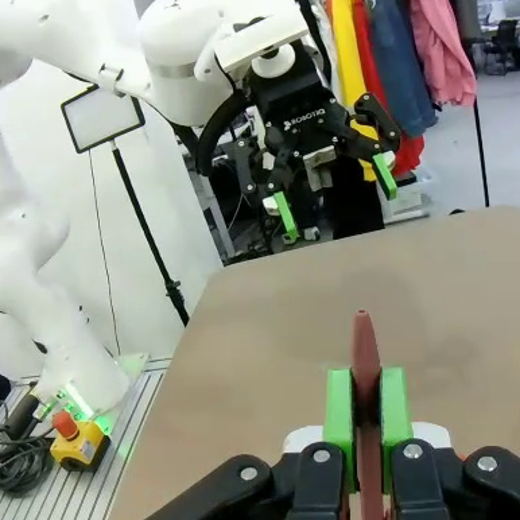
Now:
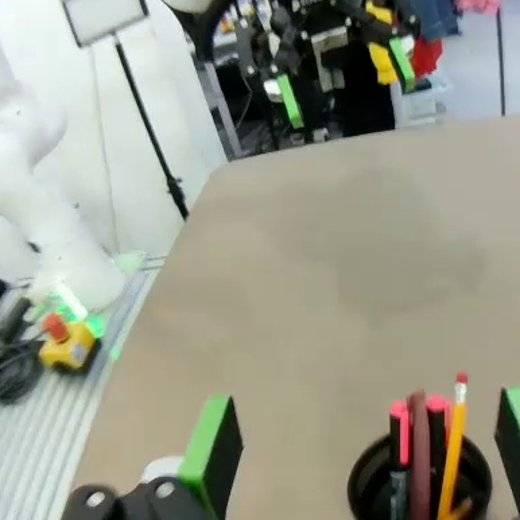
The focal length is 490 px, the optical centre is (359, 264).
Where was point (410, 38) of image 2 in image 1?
[391, 152]
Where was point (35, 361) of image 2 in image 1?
[44, 457]
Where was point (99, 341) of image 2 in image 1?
[107, 439]
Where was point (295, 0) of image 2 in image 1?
[287, 121]
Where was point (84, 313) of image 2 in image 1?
[91, 411]
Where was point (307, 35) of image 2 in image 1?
[299, 154]
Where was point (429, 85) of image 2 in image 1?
[414, 179]
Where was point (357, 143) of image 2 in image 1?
[348, 244]
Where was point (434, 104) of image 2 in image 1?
[420, 196]
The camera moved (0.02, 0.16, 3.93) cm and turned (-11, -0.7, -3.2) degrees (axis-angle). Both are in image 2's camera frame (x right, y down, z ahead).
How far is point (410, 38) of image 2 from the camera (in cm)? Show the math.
Match in image 1: (391, 152)
Lens distortion: too large to triangulate
Depth ≈ 36.4 cm
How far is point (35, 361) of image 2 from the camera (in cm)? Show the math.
Match in image 1: (44, 457)
Lens distortion: too large to triangulate
Depth ≈ 73.0 cm
